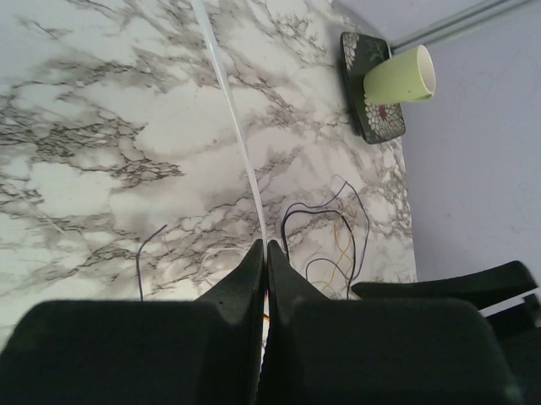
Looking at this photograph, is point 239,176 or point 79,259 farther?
point 239,176

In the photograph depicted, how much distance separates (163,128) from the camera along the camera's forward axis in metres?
0.32

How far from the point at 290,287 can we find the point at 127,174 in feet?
0.78

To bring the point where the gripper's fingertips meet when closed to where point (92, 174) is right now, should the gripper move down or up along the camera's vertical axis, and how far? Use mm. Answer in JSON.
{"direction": "up", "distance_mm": 42}

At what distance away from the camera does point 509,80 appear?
0.67 metres

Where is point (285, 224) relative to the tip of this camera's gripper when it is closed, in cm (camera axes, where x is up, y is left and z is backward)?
(-0.9, -2.5, -27.6)

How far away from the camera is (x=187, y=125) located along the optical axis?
33.5cm

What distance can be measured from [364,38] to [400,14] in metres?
0.17

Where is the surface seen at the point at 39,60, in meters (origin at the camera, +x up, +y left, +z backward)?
(0.108, 0.173, -0.246)

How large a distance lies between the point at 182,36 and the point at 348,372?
0.38 meters

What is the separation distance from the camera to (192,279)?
1.052 ft

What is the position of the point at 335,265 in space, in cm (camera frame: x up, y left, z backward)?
(-9.3, -9.7, -49.7)

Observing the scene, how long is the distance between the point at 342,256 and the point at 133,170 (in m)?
0.34

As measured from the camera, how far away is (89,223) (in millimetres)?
260

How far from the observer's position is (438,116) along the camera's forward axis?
758mm

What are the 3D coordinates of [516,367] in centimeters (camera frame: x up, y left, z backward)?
(-9.8, -14.6, -19.5)

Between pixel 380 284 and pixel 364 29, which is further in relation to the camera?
pixel 364 29

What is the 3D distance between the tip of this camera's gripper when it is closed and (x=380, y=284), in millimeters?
152

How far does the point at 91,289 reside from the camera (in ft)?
0.84

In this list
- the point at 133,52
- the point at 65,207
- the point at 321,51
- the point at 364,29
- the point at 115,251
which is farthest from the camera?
the point at 364,29

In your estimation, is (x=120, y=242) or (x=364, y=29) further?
(x=364, y=29)

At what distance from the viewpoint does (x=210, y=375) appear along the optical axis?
3.6cm

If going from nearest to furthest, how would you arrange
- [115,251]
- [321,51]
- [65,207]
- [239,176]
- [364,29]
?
[65,207] → [115,251] → [239,176] → [321,51] → [364,29]

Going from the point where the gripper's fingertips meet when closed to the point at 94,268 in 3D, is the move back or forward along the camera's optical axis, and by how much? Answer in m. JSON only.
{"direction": "forward", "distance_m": 0.109}

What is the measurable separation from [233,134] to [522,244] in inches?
24.94

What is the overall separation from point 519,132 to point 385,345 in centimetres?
80.7

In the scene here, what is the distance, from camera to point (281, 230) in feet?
1.37
